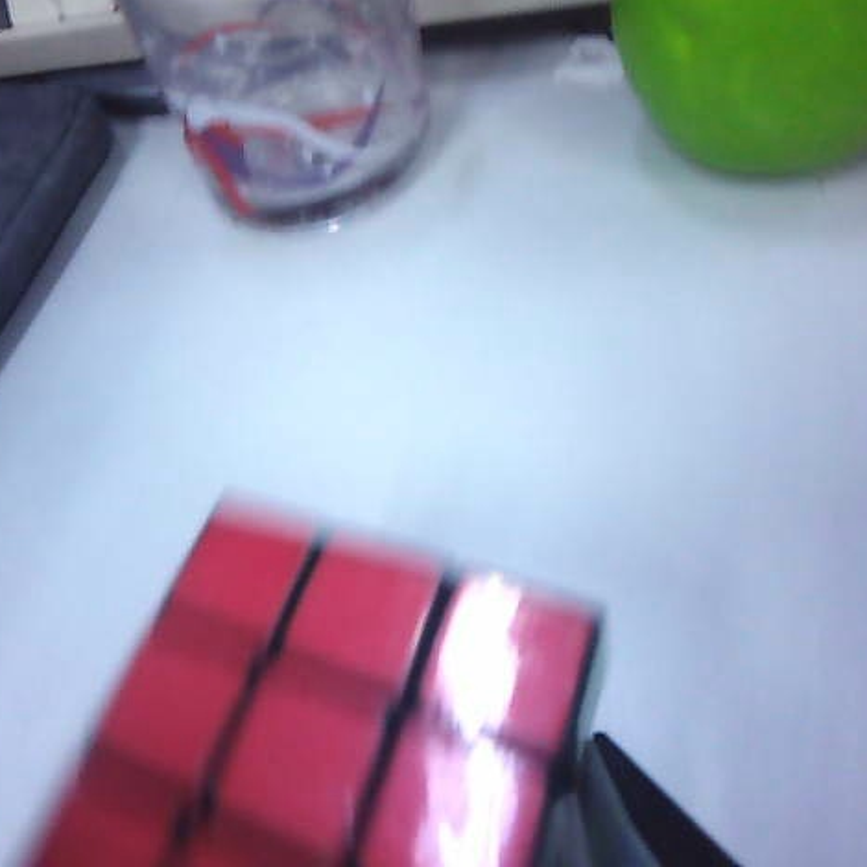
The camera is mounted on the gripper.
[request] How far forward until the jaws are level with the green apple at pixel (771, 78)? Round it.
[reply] 5 in
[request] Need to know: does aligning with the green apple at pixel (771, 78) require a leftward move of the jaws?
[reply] no
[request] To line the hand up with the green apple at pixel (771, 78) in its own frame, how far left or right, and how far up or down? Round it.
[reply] 4 in to the right / 2 in up
